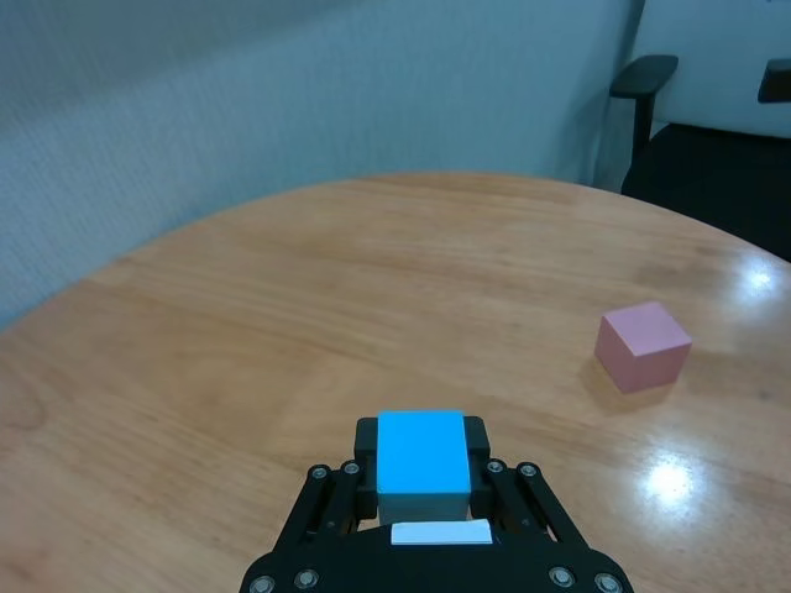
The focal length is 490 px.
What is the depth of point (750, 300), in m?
0.28
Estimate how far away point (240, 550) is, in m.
0.21
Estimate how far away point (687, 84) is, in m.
1.06
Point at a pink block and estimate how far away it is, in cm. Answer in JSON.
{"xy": [644, 346], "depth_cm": 23.0}
